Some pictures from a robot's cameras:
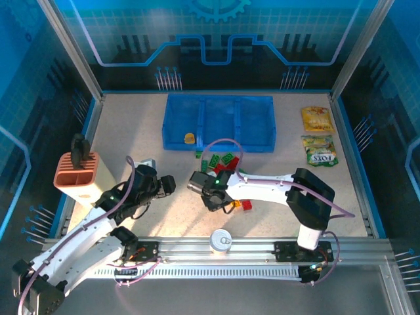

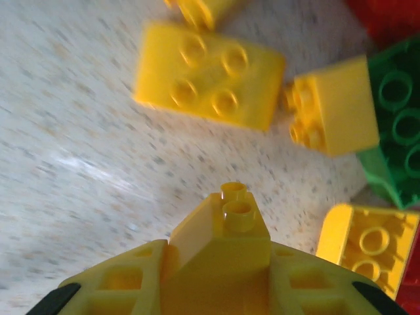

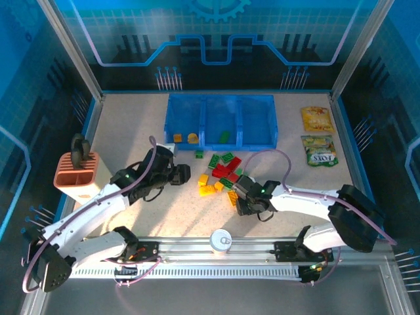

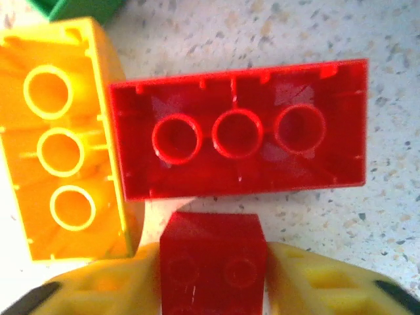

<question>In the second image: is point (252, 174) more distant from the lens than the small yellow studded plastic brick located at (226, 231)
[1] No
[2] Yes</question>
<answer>2</answer>
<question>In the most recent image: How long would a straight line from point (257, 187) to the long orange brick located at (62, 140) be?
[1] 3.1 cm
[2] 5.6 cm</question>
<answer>2</answer>
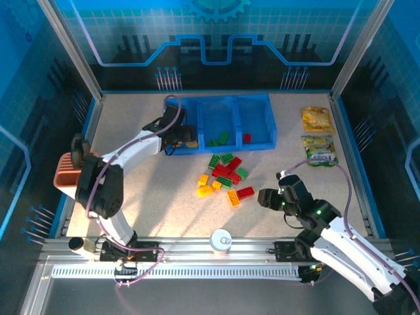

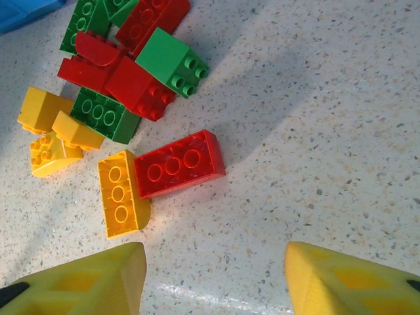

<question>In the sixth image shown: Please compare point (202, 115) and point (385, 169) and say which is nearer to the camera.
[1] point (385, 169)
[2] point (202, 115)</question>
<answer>1</answer>
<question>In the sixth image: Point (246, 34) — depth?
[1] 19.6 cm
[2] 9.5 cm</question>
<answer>1</answer>
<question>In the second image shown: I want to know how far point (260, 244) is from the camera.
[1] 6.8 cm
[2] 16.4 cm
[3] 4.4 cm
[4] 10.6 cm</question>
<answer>1</answer>
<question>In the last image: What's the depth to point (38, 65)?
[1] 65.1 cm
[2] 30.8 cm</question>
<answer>2</answer>
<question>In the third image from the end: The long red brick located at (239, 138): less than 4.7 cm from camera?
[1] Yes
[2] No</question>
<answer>2</answer>
